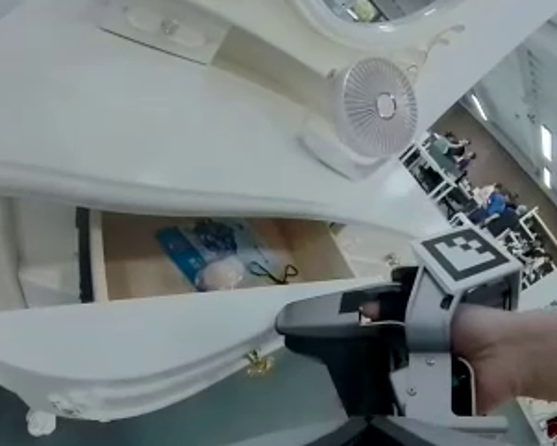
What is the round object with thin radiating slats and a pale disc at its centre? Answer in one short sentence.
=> It is a small white fan.
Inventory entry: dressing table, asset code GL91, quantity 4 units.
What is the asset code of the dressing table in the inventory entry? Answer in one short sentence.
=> The asset code is GL91.
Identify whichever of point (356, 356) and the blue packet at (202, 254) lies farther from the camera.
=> the blue packet at (202, 254)
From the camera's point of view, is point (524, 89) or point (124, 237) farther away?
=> point (524, 89)
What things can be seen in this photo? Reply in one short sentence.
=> There is a white dresser with an open drawer holding a blue packet and other items, a small fan, a mirror, a hand-held gripper, and people in the background.
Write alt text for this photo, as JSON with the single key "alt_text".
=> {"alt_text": "A hand-held gripper in front of a white dresser with an open drawer and a small fan on top"}
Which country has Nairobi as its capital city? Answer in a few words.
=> Kenya
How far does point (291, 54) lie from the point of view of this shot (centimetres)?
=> around 48.2 centimeters
